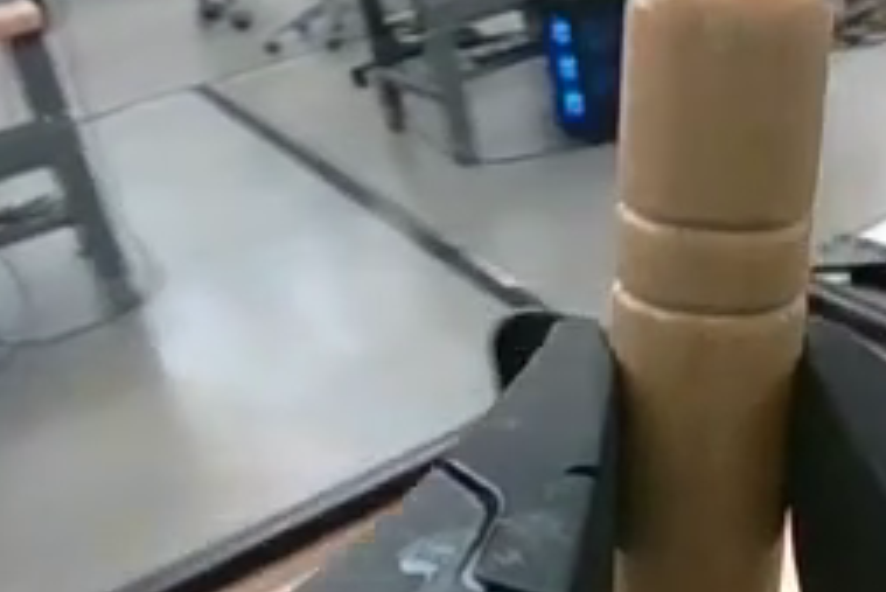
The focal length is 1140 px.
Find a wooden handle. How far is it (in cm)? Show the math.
Position in the image: (726, 50)
Opposite edges: (625, 388), (785, 402)
Span in pixels = √((785 - 625)² + (402 - 388)²) = 161 px
Physical span ≈ 1.3 cm
Distance = focal length × physical span / span in pixels = 1140 × 1.3 / 161 = 9.2 cm
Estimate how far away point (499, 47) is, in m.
3.628
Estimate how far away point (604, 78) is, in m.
3.521
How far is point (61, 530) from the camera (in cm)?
218.3
